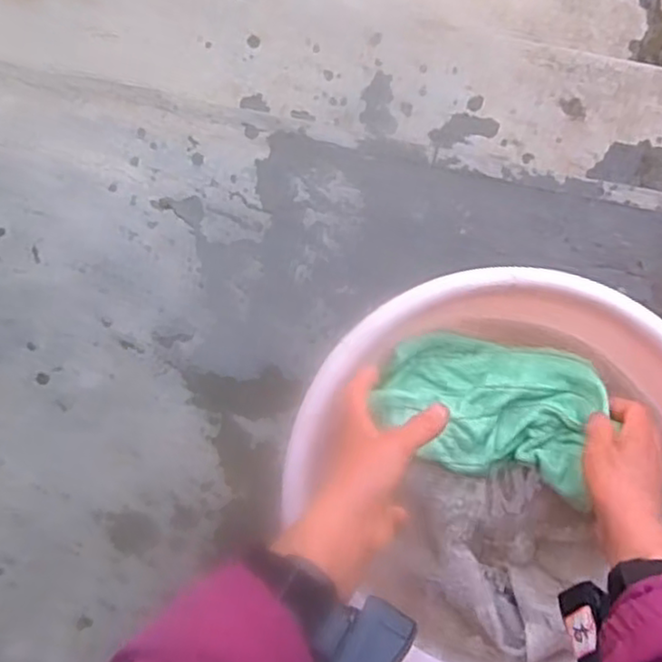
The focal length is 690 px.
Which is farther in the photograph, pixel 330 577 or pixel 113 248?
pixel 113 248

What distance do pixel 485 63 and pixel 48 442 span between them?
69.5 cm

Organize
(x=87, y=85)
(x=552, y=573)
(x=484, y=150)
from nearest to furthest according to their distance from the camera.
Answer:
(x=552, y=573), (x=87, y=85), (x=484, y=150)

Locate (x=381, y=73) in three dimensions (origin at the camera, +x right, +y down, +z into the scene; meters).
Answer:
(0.066, -0.337, 0.901)

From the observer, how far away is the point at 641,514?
45.2 cm

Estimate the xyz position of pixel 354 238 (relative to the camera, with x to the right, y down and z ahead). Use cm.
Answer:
(2.2, -8.9, 65.5)

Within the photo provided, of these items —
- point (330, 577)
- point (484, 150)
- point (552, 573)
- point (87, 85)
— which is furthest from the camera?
point (484, 150)

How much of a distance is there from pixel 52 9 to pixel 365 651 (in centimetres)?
91.4

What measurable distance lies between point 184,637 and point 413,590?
0.272 m

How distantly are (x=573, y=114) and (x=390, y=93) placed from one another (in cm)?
23.8

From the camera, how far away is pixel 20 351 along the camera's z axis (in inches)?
25.28

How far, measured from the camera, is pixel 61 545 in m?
0.614

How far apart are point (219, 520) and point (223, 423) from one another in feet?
0.282

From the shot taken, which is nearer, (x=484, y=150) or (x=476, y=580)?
(x=476, y=580)

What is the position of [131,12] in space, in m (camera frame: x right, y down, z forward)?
(-0.268, -0.430, 0.928)

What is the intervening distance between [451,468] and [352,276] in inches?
7.85

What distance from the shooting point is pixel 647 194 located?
654 mm

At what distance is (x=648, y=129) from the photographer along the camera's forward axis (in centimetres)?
88.8

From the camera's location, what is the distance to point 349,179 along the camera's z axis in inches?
26.20

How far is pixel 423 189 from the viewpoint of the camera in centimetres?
65.9

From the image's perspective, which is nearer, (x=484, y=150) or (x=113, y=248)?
(x=113, y=248)

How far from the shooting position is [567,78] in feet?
2.945

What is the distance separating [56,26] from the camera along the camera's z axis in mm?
914
